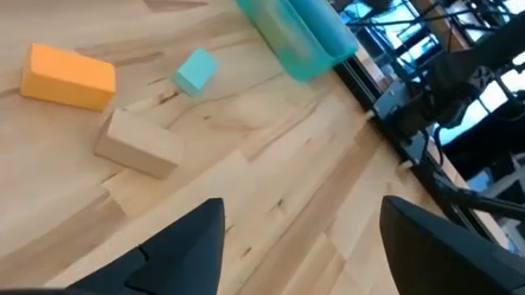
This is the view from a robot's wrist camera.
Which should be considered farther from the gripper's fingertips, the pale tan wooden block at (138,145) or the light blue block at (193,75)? light blue block
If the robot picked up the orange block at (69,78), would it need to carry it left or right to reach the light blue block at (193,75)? right
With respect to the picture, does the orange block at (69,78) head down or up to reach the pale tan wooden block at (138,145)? down
